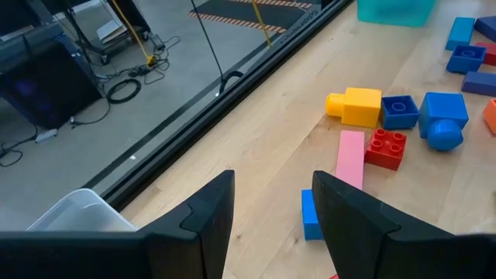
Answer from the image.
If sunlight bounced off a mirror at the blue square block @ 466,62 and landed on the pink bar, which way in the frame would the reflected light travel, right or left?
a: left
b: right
a
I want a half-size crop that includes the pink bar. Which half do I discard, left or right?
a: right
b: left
b
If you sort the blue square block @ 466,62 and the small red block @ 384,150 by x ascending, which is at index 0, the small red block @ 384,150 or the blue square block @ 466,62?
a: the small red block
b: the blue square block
a
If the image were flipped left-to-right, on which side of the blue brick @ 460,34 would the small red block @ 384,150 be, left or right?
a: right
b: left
a
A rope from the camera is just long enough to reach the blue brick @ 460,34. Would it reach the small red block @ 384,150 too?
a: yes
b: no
a
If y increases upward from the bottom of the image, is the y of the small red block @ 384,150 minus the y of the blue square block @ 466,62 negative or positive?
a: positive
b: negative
b
